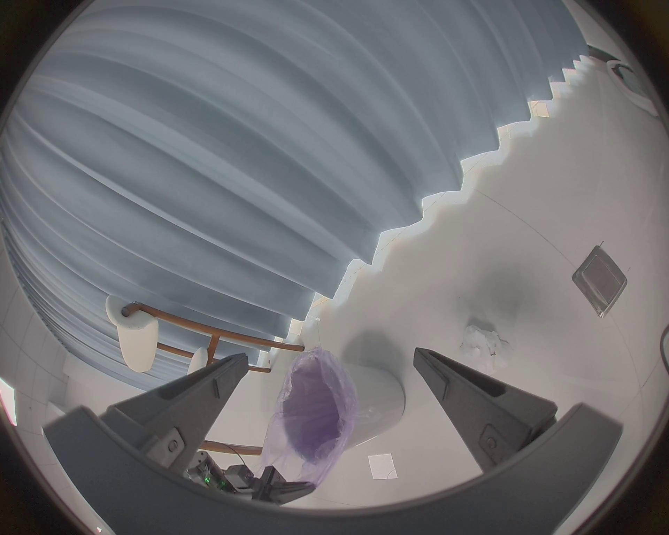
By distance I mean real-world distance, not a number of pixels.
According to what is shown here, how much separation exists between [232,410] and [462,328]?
169.2cm

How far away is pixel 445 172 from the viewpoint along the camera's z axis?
1.446ft

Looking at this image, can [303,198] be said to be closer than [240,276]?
Yes

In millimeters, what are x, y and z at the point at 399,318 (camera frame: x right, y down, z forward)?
(197, 147, 510)

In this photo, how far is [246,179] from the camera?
38.2 cm

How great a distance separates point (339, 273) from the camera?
0.731 m

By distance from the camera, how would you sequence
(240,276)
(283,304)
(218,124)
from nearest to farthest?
(218,124), (240,276), (283,304)

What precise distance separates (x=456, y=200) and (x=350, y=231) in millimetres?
369

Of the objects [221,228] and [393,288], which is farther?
[393,288]

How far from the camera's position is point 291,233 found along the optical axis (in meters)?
0.597

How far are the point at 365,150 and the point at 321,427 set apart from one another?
637mm

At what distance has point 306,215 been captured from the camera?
1.563 ft

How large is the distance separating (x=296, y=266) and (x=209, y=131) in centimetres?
47.4

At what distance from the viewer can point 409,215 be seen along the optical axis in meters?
0.543

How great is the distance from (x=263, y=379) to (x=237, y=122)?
3.965ft

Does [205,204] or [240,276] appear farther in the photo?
[240,276]

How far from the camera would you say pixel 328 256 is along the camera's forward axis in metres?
0.691

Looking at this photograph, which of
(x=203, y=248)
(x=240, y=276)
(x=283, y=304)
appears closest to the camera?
(x=203, y=248)

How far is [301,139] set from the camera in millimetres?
381

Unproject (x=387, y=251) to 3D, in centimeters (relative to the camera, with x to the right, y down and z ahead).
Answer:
(20.2, -6.6, 66.2)

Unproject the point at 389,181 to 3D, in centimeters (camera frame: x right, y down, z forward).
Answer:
(15.0, -23.5, 44.8)

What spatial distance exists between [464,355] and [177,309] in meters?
1.042

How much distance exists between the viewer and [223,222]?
1.542 ft
